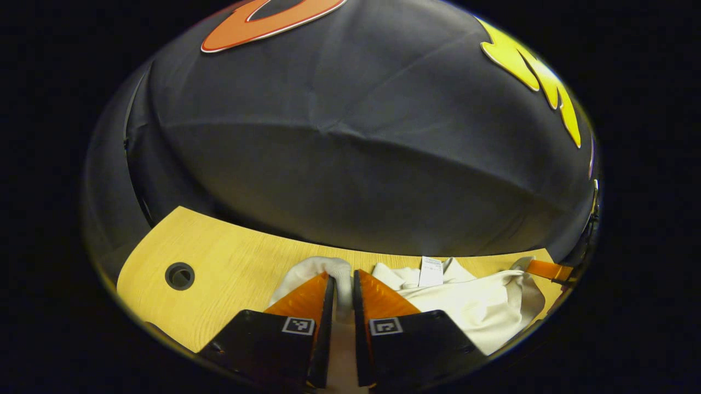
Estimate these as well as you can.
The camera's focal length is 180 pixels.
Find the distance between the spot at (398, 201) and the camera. about 18.9 centimeters
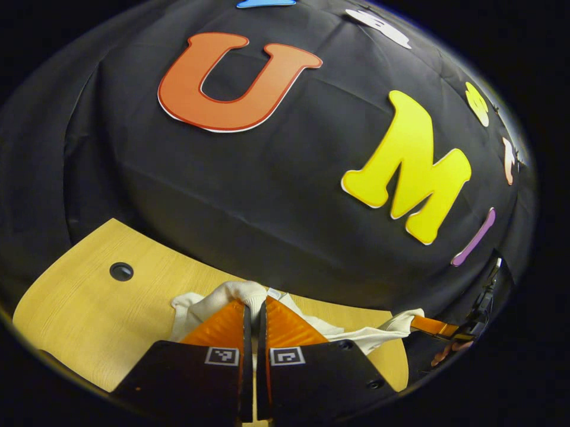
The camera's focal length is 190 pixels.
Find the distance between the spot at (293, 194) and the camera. about 35.2 centimeters
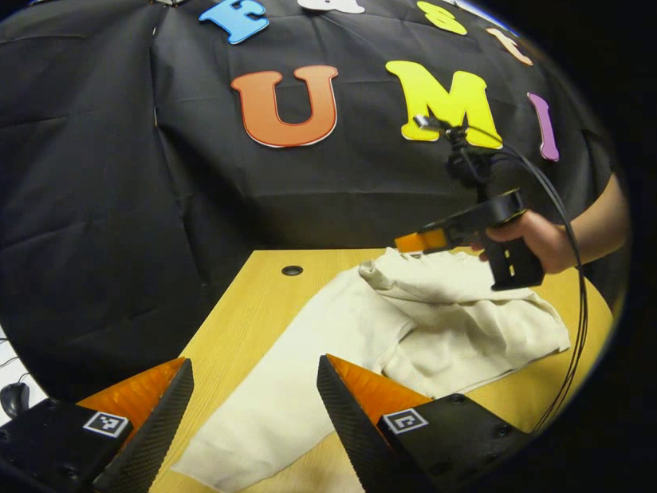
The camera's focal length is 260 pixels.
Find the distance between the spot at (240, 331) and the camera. about 37.4 centimeters
